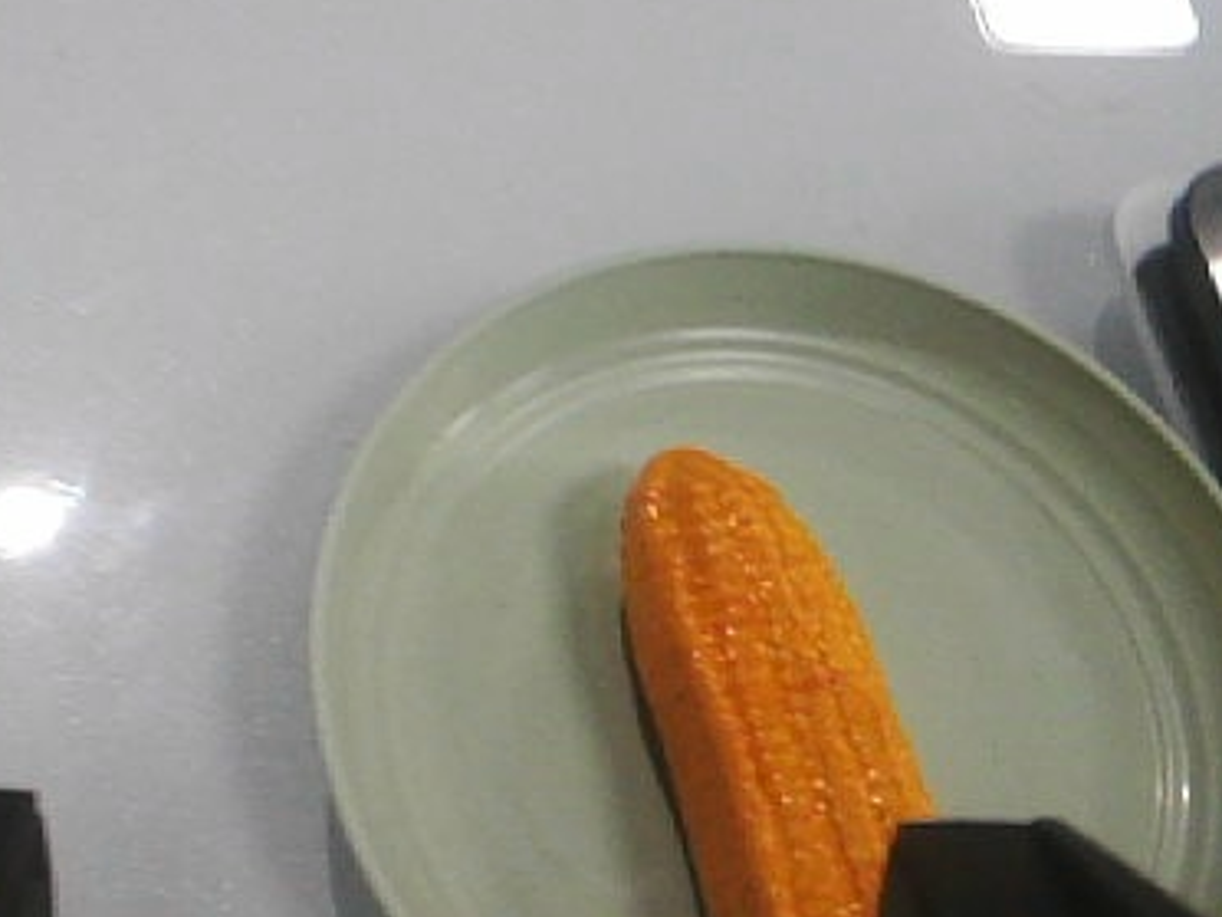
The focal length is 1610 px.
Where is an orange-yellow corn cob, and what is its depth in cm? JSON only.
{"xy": [796, 780], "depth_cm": 27.8}
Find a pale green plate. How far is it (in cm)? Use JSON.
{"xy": [1075, 606], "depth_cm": 34.4}
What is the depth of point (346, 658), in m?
0.302
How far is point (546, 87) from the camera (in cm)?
40.7
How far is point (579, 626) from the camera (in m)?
0.326
